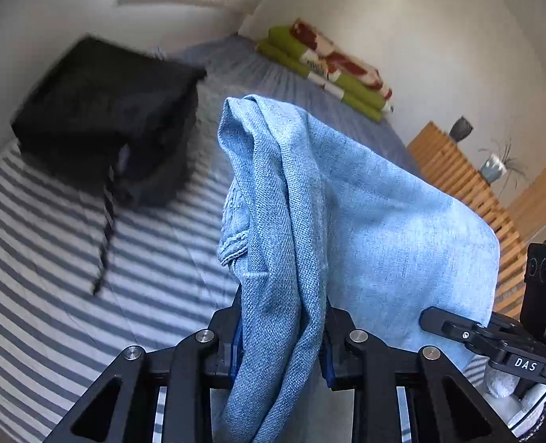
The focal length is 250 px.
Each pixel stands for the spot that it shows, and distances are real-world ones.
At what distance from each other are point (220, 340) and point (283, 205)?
5.1 cm

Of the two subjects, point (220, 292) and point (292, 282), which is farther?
point (220, 292)

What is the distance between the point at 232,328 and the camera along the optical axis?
0.259 feet

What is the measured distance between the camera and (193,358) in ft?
0.207

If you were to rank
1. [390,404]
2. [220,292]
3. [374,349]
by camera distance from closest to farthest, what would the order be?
[390,404] → [374,349] → [220,292]

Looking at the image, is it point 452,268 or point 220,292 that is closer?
point 452,268

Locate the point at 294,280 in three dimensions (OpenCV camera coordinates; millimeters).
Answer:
(7, 19, 79)

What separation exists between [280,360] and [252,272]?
31 mm

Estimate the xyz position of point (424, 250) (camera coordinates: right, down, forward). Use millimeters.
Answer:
(113, 22, 159)

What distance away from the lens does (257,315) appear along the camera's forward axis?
0.248 ft

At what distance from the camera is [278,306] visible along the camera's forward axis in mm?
76

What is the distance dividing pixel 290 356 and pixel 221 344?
0.077ft

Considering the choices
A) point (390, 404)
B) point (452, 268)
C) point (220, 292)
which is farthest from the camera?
point (220, 292)

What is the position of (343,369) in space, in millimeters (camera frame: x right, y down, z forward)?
(21, 45, 62)

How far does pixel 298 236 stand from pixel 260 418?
66mm

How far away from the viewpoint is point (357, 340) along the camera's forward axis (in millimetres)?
68

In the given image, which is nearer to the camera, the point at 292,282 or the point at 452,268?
the point at 292,282

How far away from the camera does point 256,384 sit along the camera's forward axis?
65 millimetres

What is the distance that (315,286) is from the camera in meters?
0.079

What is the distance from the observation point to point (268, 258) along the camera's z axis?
0.255ft

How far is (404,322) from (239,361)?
0.483ft

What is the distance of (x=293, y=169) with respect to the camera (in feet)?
0.287
